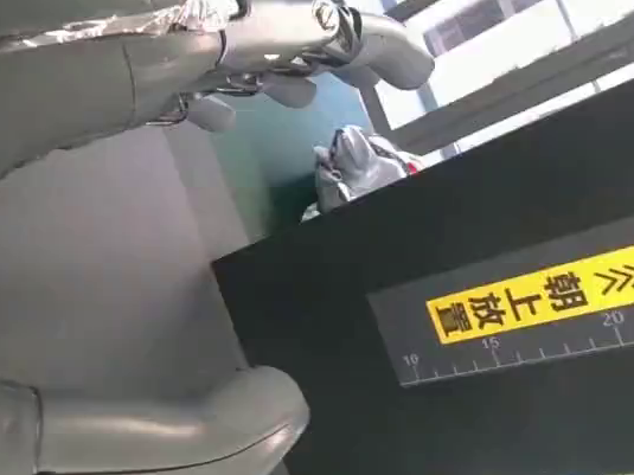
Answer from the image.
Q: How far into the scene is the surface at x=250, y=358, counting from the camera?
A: About 31.5 cm.
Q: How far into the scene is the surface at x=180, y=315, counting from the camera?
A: About 28.5 cm.
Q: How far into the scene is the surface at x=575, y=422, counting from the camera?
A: About 22.8 cm.
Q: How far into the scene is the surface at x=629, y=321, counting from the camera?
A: About 21.2 cm.
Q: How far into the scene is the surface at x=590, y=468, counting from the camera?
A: About 22.8 cm.
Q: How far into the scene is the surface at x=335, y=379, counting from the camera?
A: About 28.6 cm.
